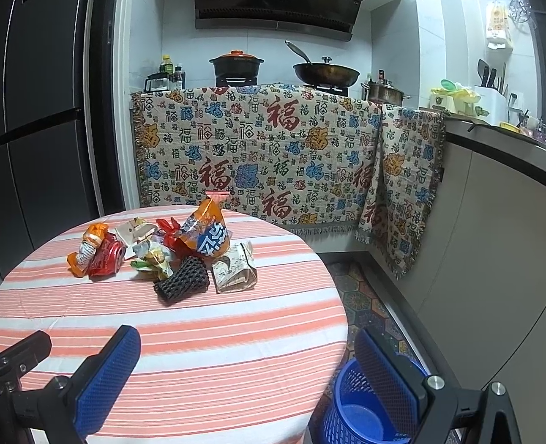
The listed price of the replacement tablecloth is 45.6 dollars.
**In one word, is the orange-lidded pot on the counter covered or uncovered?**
Covered

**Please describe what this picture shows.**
The picture shows a kitchen with several packets and wrappers on a striped round-edged table, cookware on a counter draped with patterned fabric, and two gripper ends in the foreground.

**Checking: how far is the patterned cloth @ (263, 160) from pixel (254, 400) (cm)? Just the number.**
83.8

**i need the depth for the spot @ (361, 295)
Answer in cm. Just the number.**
105.7

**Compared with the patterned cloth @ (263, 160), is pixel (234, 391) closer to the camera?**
yes

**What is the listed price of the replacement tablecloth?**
The listed price of the replacement tablecloth is 45.6 dollars.

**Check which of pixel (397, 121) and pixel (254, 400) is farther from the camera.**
pixel (397, 121)

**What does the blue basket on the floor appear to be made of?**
Plastic

